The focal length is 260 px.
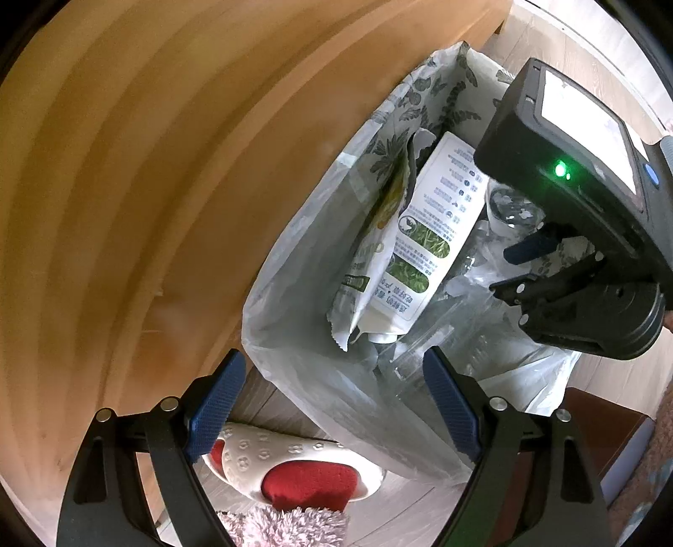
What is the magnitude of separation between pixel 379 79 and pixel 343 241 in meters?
0.112

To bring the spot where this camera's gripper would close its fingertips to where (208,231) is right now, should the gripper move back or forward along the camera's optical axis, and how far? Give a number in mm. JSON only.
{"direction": "back", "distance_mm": 47}

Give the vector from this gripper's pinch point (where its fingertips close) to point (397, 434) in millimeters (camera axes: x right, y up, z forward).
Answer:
(39, -54, 0)

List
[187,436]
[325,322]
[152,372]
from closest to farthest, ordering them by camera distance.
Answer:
1. [187,436]
2. [152,372]
3. [325,322]

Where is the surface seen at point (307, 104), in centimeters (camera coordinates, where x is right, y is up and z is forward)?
(-0.9, 6.7, 8.0)

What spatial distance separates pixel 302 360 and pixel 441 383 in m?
0.083

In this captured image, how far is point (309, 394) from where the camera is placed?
0.127 meters

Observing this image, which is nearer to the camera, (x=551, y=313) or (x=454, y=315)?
(x=551, y=313)

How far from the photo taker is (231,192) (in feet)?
0.268

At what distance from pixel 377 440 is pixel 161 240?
0.441 feet

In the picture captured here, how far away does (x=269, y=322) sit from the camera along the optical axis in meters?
0.140

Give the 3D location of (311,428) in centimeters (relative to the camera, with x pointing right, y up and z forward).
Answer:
(-2.7, -18.9, 29.8)

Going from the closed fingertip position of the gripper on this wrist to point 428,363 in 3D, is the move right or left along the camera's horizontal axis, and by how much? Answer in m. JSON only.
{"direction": "right", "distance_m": 0.041}

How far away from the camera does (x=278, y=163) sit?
0.303ft

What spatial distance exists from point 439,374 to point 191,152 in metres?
0.112

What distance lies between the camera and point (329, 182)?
12.7 cm

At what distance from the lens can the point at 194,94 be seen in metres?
0.044

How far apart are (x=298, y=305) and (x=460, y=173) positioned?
0.594ft

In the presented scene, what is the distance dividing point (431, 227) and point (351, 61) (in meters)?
0.154

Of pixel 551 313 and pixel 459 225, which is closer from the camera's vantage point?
pixel 551 313

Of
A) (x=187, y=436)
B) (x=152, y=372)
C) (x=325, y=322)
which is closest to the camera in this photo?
(x=187, y=436)

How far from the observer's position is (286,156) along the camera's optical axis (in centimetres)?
9.3

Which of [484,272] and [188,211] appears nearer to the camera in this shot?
[188,211]

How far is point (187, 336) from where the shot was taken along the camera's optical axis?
11.0cm

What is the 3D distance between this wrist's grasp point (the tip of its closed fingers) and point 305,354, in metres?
0.028

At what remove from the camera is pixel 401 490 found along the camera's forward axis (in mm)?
273

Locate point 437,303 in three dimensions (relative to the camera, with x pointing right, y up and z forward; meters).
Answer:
(0.094, -0.018, 0.219)
